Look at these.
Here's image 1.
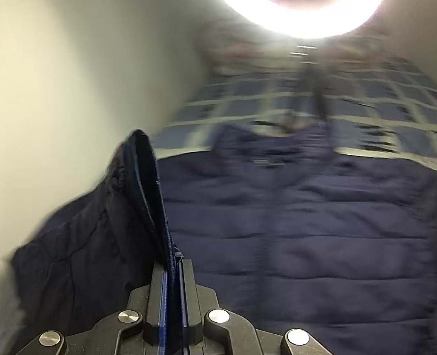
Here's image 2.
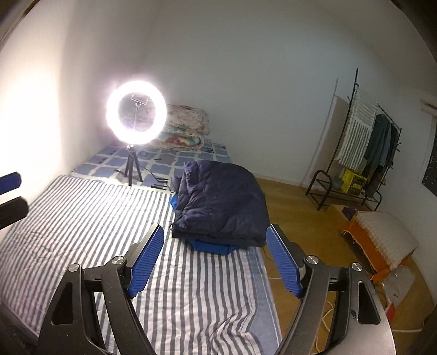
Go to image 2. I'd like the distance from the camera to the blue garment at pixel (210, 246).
Somewhere near 40.2 cm.
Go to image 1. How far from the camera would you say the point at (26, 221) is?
33.6 cm from the camera.
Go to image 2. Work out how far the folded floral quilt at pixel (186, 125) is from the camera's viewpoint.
Depth: 121.0 cm.
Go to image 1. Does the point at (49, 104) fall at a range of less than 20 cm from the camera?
no
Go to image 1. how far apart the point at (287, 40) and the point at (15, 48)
Around 83.6 cm, point to point.
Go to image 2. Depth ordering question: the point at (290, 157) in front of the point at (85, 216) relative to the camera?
no
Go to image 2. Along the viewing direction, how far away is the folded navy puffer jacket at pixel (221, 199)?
Maybe 42.7 cm.
